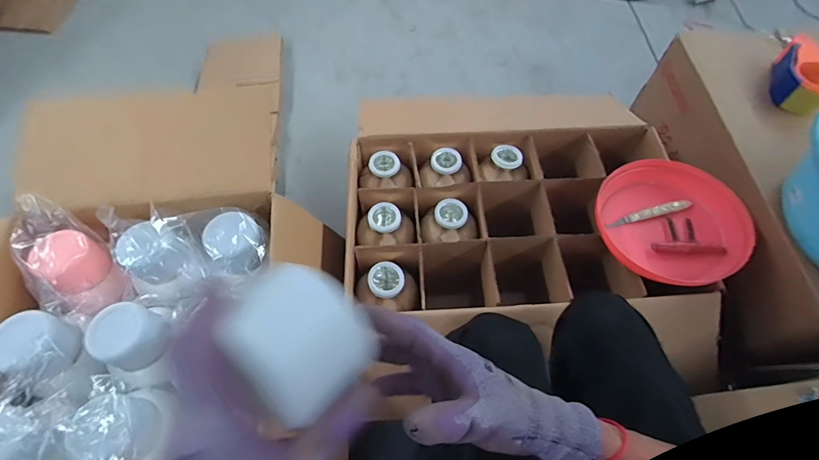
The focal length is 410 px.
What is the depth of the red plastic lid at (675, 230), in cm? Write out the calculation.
Edges: (596, 224), (754, 225)
True span ≈ 26.6 cm
Span in pixels = √((754 - 596)² + (225 - 224)²) = 158 px
Distance from the camera = focal length × true span / span in pixels = 410 × 26.6 / 158 = 69.0 cm
